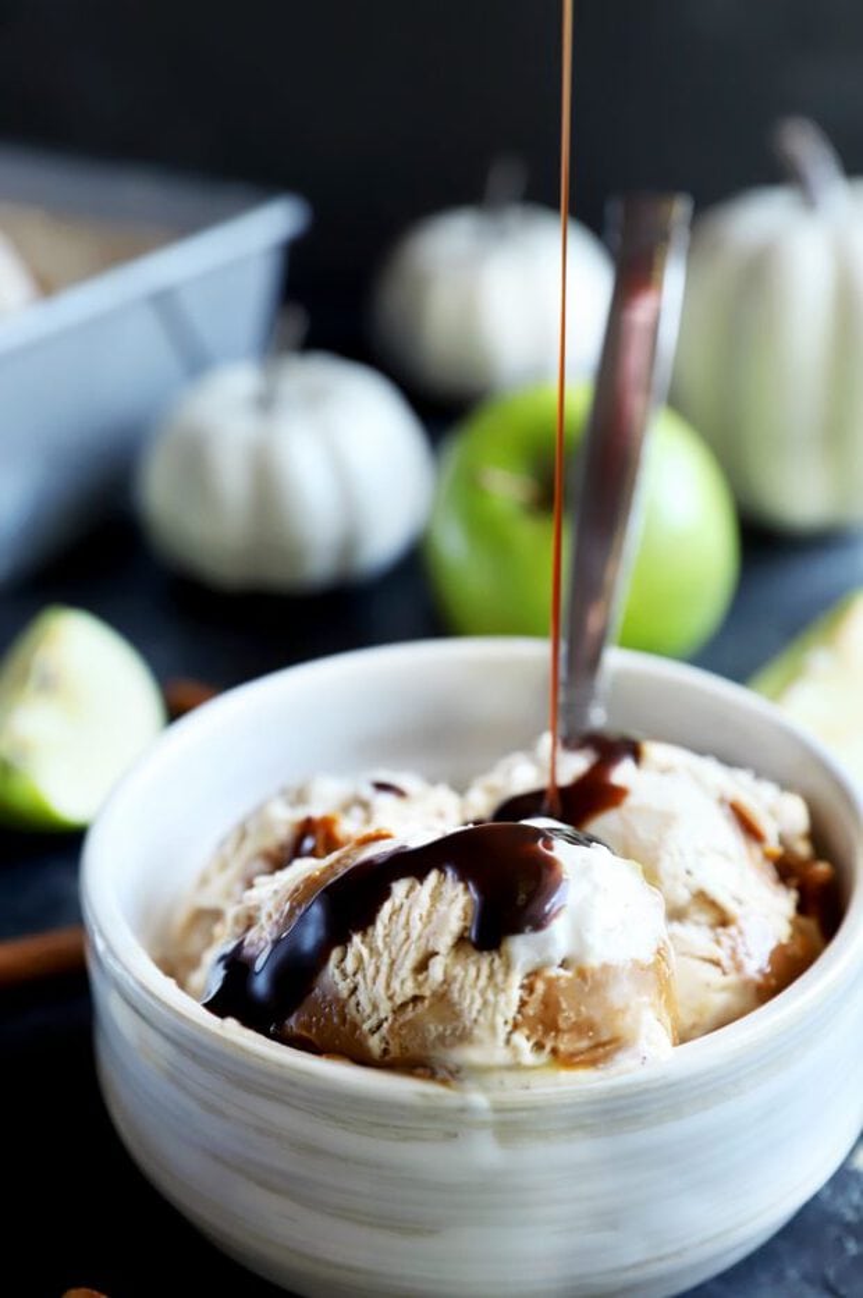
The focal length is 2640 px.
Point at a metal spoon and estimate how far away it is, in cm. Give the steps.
Pixel: (621, 436)
Opposite edges: (571, 745), (659, 194)
Size in pixels = sqrt((659 - 571)**2 + (745 - 194)**2) = 558 px
True size ~ 10.5 cm
Depth = focal length * true size / size in pixels = 2640 * 10.5 / 558 = 49.7 cm
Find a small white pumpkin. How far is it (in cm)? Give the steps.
Pixel: (287, 475)
Opposite edges: (139, 500), (429, 453)
Size in pixels = sqrt((429 - 139)**2 + (500 - 453)**2) = 294 px
True size ~ 7.4 cm
Depth = focal length * true size / size in pixels = 2640 * 7.4 / 294 = 66.4 cm
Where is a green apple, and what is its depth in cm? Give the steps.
Pixel: (519, 527)
Opposite edges: (436, 499), (737, 557)
Size in pixels = sqrt((737 - 436)**2 + (557 - 499)**2) = 307 px
True size ~ 7.3 cm
Depth = focal length * true size / size in pixels = 2640 * 7.3 / 307 = 62.8 cm
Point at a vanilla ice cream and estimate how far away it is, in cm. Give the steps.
Pixel: (510, 910)
Opposite edges: (170, 943), (833, 882)
Size in pixels = sqrt((833 - 170)**2 + (943 - 882)**2) = 666 px
True size ~ 10.2 cm
Depth = focal length * true size / size in pixels = 2640 * 10.2 / 666 = 40.4 cm
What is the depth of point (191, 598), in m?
0.677
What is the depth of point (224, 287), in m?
0.728
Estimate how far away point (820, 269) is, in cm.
67.9
